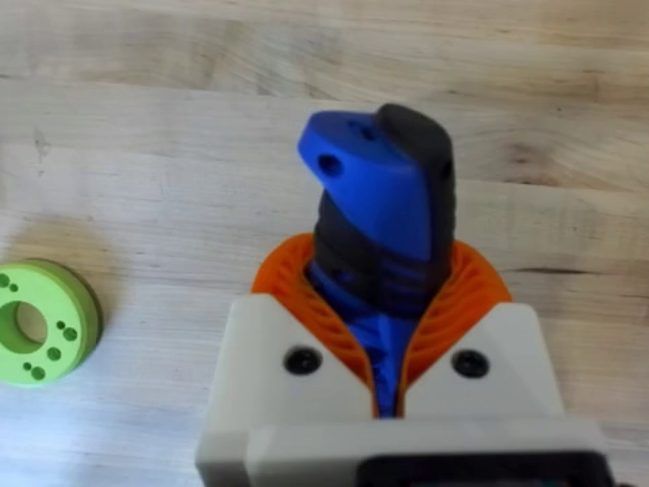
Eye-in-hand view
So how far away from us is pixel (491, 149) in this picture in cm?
33.4 centimetres

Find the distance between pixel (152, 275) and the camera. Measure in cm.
38.4 centimetres

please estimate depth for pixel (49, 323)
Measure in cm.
36.4 centimetres

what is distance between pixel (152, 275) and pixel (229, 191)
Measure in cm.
8.6 centimetres

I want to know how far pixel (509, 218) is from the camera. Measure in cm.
34.5 centimetres

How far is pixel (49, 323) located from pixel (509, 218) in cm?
33.1 centimetres

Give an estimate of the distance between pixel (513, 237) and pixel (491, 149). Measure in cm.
6.5 centimetres

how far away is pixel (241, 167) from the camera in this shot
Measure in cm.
36.9 centimetres

